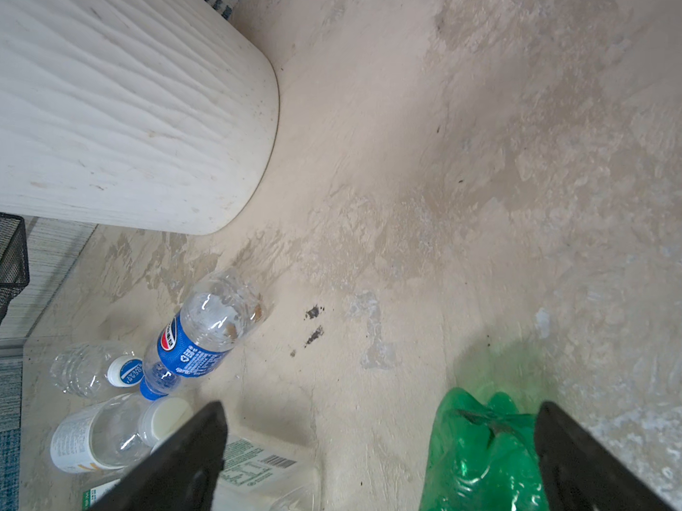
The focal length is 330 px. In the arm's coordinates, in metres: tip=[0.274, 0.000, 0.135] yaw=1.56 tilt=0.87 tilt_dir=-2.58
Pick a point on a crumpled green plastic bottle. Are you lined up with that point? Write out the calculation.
Crumpled green plastic bottle: at (479, 460)
Going straight down, the gripper lands at: (494, 377)
Offset right in the image ≈ 0.002 m
Offset up in the image ≈ -0.029 m
Image right, in the arm's axes = (cos(yaw), sin(yaw)) = (cos(1.56), sin(1.56)) = (0.011, 1.000)
Image up, in the arm's axes = (-sin(yaw), cos(yaw)) = (-1.000, 0.011)
Move = offset right × image right + offset up × image up = 0.002 × (0.011, 1.000) + (-0.029) × (-1.000, 0.011) = (0.029, 0.002) m
Target = tip + move = (0.274, 0.000) + (0.029, 0.002) = (0.303, 0.002) m
Distance to move = √(0.029² + 0.002²) = 0.029 m
Lined up (within 0.02 m)? 0.029 ≥ 0.02, so no
